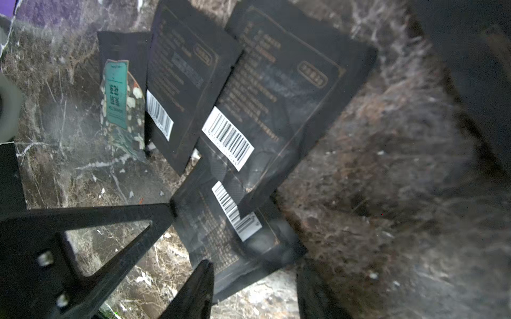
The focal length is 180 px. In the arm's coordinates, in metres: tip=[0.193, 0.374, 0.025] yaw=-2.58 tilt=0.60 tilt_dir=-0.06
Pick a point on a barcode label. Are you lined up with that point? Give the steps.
Barcode label: pixel (245, 226)
Going straight down, the gripper lands at: (261, 256)
Error right in the image ≈ -0.011 m
Error up in the image ≈ 0.015 m
Image right, in the arm's axes = (cos(yaw), sin(yaw)) = (cos(-2.58), sin(-2.58)) = (-0.846, -0.533)
Image up, in the arm's axes = (-sin(yaw), cos(yaw)) = (0.533, -0.846)
Move = error right · image right + error up · image up = -0.011 · (-0.846, -0.533) + 0.015 · (0.533, -0.846) = (0.017, -0.007) m
Goal = tip + move = (0.193, 0.374) + (0.017, -0.007) = (0.210, 0.367) m
Distance to move = √(0.017² + (-0.007)²) = 0.018 m
Lined up (within 0.02 m)? 0.018 < 0.02, so yes
